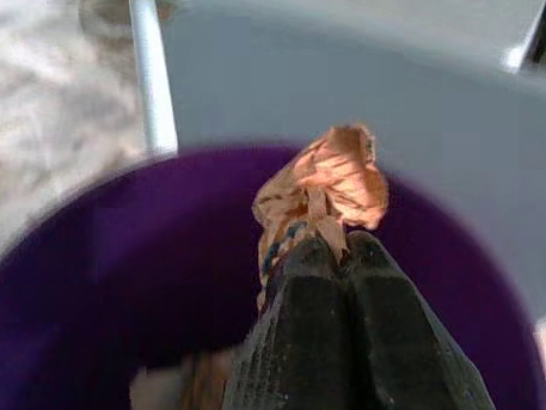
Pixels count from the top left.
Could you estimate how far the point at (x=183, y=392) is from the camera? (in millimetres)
384 millimetres
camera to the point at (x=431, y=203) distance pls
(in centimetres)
28.3 centimetres
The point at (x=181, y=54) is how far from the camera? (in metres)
0.387 metres
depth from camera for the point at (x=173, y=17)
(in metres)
0.372 metres
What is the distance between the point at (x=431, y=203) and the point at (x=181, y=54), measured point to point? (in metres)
0.228 metres
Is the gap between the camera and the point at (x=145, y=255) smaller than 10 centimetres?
nope
